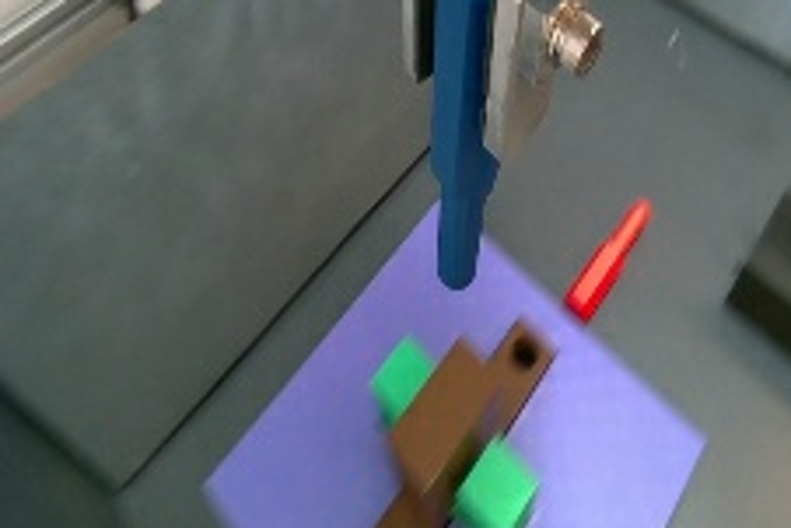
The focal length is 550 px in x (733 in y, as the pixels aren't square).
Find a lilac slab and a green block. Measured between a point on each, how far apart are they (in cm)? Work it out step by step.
Lilac slab: pixel (313, 477), depth ≈ 35.3 cm
Green block: pixel (495, 498), depth ≈ 28.8 cm
Gap in the image plane ≈ 11.2 cm
Depth gap = 35.3 − 28.8 = 6.5 cm
Total distance = √(gap in the image plane² + depth gap²) = √(11.2² + 6.5²) = 12.9 cm
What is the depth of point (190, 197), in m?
0.428
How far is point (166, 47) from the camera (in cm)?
41.9
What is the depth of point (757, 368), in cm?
42.0
